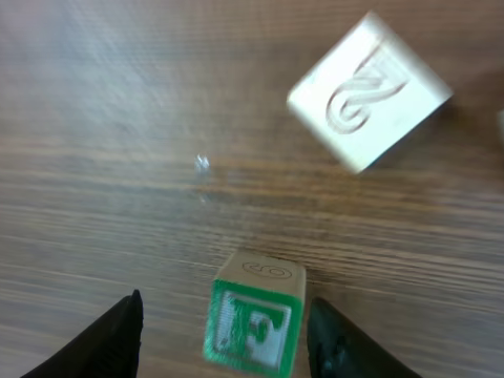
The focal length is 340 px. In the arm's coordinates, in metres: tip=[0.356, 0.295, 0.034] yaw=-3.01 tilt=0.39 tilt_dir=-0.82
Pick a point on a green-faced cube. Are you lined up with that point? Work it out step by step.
Green-faced cube: at (254, 319)
Going straight down, the gripper lands at: (235, 291)
Offset right in the picture ~ 0.006 m
Offset up in the picture ~ -0.009 m
Picture right, in the arm's axes = (cos(yaw), sin(yaw)) = (cos(-3.01), sin(-3.01)) = (-0.991, -0.131)
Picture up, in the arm's axes = (-sin(yaw), cos(yaw)) = (0.131, -0.991)
Move = offset right * picture right + offset up * picture up = 0.006 * (-0.991, -0.131) + (-0.009) * (0.131, -0.991) = (-0.007, 0.008) m
Goal = tip + move = (0.356, 0.295) + (-0.007, 0.008) = (0.349, 0.303) m
Distance to move = sqrt((-0.007)**2 + 0.008**2) = 0.011 m
Lined up (within 0.02 m)? 0.011 < 0.02, so yes
